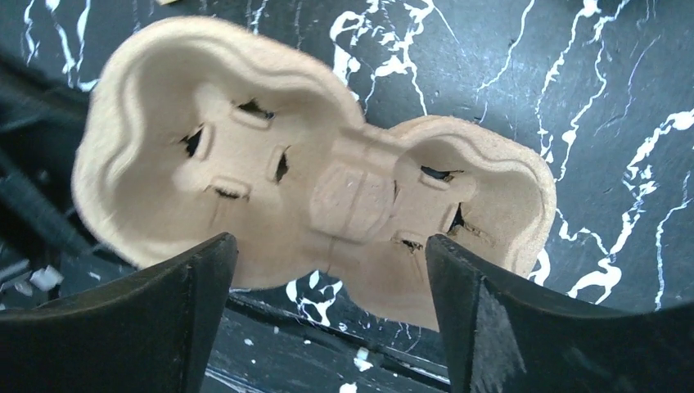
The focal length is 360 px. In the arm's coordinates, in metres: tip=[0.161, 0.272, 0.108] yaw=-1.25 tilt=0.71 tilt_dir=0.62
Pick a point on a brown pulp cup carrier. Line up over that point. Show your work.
Brown pulp cup carrier: at (232, 146)
Going straight down, the gripper lands at: (335, 234)
Offset right in the picture ≈ -0.057 m
Offset up in the picture ≈ 0.038 m
Picture right, in the arm's axes = (cos(yaw), sin(yaw)) = (cos(-1.25), sin(-1.25)) = (0.315, -0.949)
Picture up, in the arm's axes = (-sin(yaw), cos(yaw)) = (0.949, 0.315)
Move = offset right × picture right + offset up × picture up = -0.057 × (0.315, -0.949) + 0.038 × (0.949, 0.315) = (0.018, 0.066) m
Target = tip + move = (0.161, 0.272) + (0.018, 0.066) = (0.179, 0.338) m
Distance to move = √(0.018² + 0.066²) = 0.068 m
Lined up before the move (within 0.02 m)? 0.068 ≥ 0.02, so no
